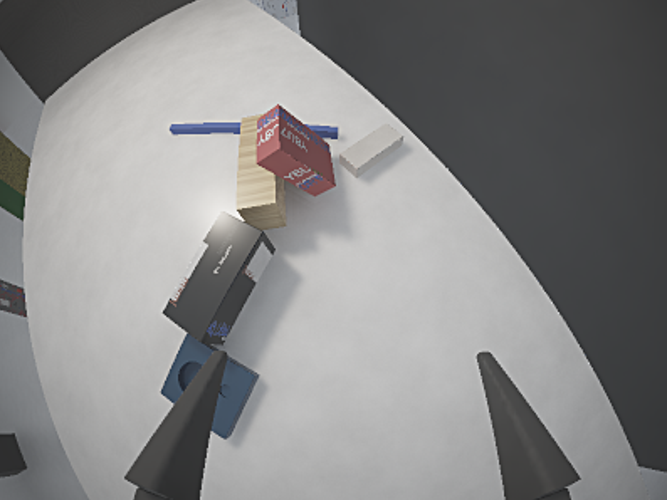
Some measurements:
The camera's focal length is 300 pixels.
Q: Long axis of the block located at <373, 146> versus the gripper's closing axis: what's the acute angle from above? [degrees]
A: 43 deg.
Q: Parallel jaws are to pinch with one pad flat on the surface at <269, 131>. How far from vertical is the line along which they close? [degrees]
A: 31 deg.
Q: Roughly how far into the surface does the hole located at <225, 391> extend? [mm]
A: 4 millimeters.
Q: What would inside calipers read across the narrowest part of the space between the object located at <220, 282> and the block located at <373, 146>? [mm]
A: 121 millimeters.
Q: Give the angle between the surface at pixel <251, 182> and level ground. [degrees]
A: 0 deg.
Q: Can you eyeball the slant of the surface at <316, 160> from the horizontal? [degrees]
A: 58 deg.
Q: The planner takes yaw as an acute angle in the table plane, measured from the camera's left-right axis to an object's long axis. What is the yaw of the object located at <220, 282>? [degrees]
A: 63 deg.
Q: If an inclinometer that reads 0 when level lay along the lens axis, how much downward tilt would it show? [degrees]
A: 70 deg.
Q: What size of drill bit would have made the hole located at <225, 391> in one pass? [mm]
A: 13 millimeters.
